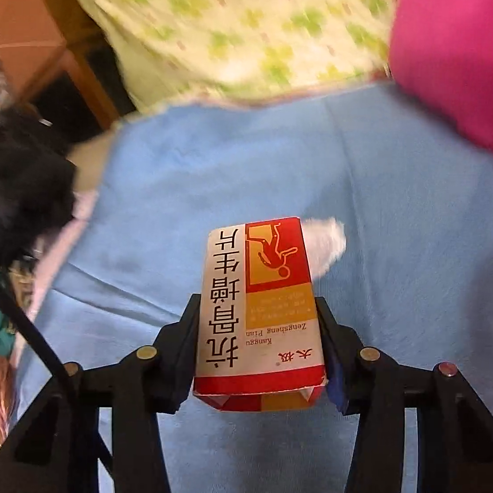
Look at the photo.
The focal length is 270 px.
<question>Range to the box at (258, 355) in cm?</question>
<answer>about 8.5 centimeters</answer>
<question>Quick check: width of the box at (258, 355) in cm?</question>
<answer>about 4.3 centimeters</answer>
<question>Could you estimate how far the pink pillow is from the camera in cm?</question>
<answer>about 22.8 centimeters</answer>
